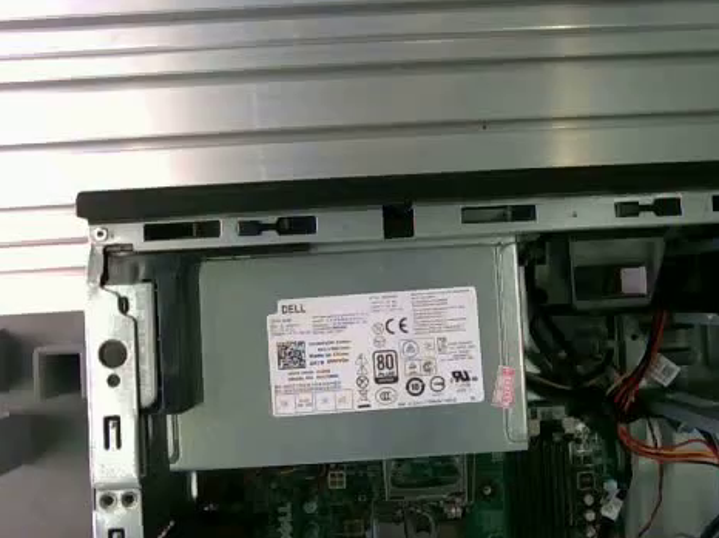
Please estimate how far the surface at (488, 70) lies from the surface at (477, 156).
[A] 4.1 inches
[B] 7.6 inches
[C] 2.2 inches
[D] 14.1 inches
[C]
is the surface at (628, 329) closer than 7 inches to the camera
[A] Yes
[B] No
[B]
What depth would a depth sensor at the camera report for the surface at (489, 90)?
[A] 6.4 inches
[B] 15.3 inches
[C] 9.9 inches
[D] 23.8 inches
[B]
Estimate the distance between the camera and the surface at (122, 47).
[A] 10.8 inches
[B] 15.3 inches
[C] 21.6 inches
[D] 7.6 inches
[B]
